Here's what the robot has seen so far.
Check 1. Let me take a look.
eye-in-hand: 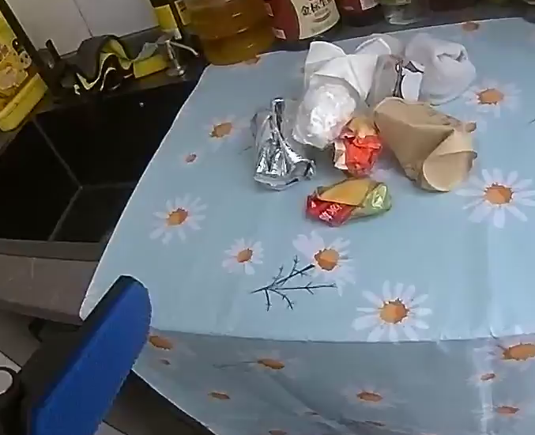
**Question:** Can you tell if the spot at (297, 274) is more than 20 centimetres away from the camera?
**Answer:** yes

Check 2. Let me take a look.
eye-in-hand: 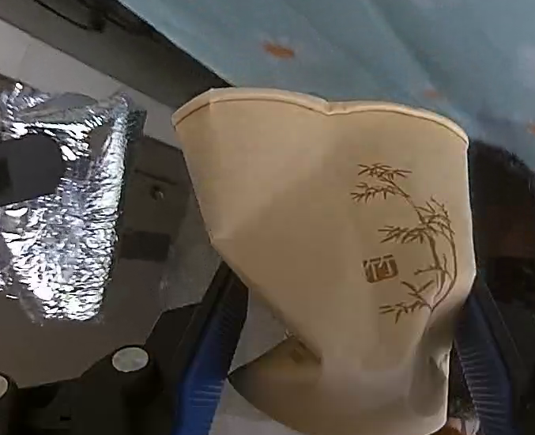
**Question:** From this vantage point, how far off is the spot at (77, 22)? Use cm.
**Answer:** 43.1 centimetres

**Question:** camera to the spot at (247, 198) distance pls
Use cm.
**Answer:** 10.4 centimetres

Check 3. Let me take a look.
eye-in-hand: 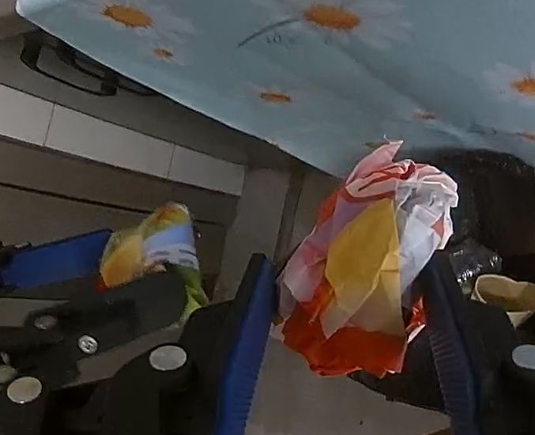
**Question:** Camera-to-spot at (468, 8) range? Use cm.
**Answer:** 13.4 centimetres

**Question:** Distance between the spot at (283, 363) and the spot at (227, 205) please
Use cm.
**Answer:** 40.6 centimetres

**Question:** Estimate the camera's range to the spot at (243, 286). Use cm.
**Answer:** 11.0 centimetres

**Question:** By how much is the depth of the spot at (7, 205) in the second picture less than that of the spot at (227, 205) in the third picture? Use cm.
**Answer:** 105.7 centimetres

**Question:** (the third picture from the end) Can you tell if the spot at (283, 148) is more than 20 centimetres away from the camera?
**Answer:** yes

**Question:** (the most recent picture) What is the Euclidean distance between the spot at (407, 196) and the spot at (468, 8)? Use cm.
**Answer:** 7.1 centimetres

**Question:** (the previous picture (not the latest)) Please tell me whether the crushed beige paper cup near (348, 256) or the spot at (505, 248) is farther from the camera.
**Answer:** the spot at (505, 248)

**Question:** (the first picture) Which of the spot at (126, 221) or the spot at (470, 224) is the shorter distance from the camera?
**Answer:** the spot at (470, 224)

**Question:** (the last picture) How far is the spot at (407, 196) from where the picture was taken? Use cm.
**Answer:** 11.4 centimetres

